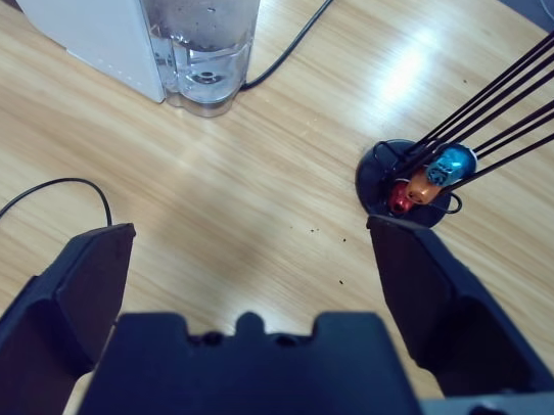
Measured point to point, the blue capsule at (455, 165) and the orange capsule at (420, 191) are 0.04 metres apart.
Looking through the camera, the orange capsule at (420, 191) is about 0.28 metres away.
